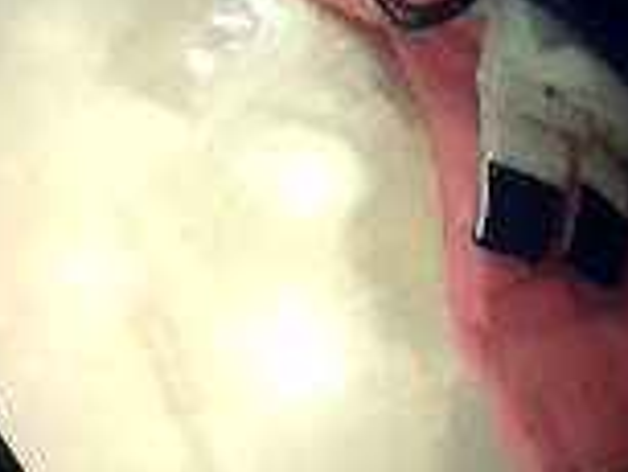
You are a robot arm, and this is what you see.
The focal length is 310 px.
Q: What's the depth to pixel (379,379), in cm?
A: 9
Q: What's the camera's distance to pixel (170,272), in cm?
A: 10
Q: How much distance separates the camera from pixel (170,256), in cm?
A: 10
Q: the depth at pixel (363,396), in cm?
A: 9
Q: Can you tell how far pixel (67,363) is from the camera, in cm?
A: 11
